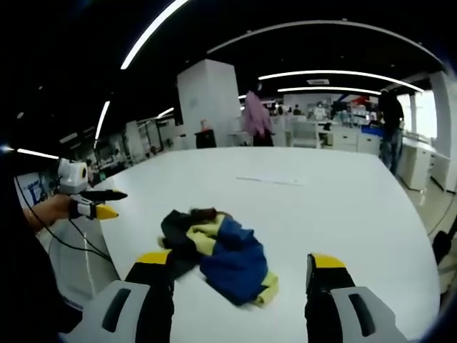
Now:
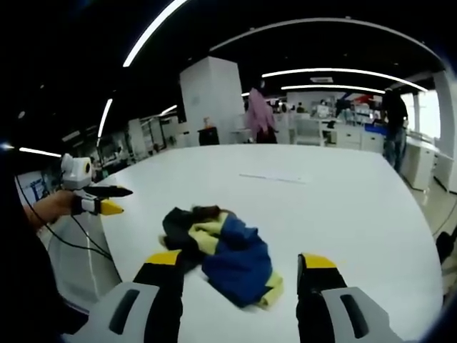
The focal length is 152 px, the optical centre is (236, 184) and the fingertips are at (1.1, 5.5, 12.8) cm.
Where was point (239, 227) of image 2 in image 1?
[235, 229]
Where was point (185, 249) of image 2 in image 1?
[182, 249]
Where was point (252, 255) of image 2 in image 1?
[248, 255]
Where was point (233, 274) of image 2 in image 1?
[230, 274]
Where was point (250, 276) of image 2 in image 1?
[246, 276]
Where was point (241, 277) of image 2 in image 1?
[237, 276]
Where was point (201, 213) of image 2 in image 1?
[198, 215]
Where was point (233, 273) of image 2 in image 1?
[229, 272]
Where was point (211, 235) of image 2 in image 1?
[208, 236]
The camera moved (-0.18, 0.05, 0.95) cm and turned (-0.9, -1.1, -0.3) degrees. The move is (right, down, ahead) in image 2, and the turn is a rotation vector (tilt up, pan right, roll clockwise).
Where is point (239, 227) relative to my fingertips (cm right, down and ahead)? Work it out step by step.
In image 1: (235, 229)
Lens distortion: small
Without the rotation = (235, 229) rotated by (0.9, 1.1, 0.3) degrees = (238, 226)
Disparity in x = 238 − 239 = -1 px, too small to triangulate
Depth by eye ≈ 26.9 cm
Right of the camera ≈ 0.5 cm
Down from the camera ≈ 7.9 cm
Offset = (right, down, depth) − fingertips = (0.5, 7.9, 26.9) − (1.1, 5.5, 12.8) = (-0.6, 2.4, 14.1) cm
Would the fingertips close on that exact spot? no
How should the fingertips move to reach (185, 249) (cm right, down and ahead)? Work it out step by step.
In image 1: (182, 249)
Lens distortion: too large to triangulate
Depth by eye ≈ 27.2 cm
Right of the camera ≈ -10.3 cm
Down from the camera ≈ 13.0 cm
Offset = (right, down, depth) − fingertips = (-10.3, 13.0, 27.2) − (1.1, 5.5, 12.8) = (-11.4, 7.5, 14.4) cm
Would the fingertips close on that exact spot? no
